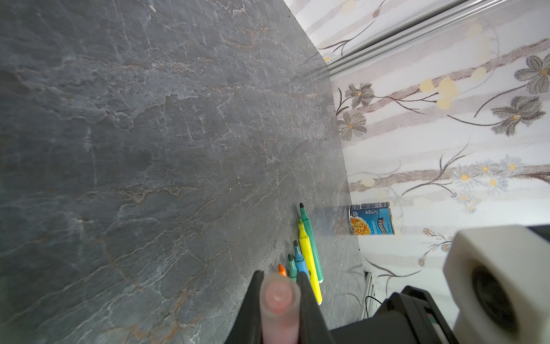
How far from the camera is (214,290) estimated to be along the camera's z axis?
6.05 inches

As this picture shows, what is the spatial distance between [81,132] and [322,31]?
24.31 inches

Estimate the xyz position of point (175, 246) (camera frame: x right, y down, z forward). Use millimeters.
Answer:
(-73, 50, 133)

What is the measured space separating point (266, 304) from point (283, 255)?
185mm

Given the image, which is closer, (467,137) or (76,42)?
(76,42)

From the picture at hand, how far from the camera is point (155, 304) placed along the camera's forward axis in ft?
0.39

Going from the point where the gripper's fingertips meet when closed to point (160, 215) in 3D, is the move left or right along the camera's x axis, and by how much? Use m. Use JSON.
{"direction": "left", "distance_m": 0.080}

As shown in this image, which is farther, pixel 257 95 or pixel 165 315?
pixel 257 95

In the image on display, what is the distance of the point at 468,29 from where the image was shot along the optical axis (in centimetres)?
55.0

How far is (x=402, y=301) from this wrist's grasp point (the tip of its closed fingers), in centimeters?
8.0

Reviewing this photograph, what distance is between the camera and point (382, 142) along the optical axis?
26.48 inches

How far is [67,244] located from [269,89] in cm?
25.3

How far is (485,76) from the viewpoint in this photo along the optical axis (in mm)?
539

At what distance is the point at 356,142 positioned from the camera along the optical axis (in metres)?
0.71

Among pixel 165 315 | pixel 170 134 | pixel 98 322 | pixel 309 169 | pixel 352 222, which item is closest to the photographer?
pixel 98 322

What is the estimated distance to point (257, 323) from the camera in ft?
0.20

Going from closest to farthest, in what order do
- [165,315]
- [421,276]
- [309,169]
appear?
[165,315] → [309,169] → [421,276]

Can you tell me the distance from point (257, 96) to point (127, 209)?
0.19 metres

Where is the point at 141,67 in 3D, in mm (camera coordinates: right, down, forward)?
(-96, -66, 132)

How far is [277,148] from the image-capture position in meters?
0.28

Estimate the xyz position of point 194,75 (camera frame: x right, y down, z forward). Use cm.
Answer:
(-7.7, -7.8, 16.9)

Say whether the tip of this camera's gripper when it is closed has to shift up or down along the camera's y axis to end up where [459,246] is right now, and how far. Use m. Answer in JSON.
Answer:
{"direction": "up", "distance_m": 0.024}

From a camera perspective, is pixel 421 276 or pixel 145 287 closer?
pixel 145 287

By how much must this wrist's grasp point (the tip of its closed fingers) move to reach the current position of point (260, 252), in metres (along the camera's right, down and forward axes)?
(-0.022, 0.033, 0.114)

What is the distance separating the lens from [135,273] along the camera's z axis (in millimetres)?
111

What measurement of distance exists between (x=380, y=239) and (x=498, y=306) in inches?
28.19

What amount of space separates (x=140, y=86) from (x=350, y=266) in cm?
55.1
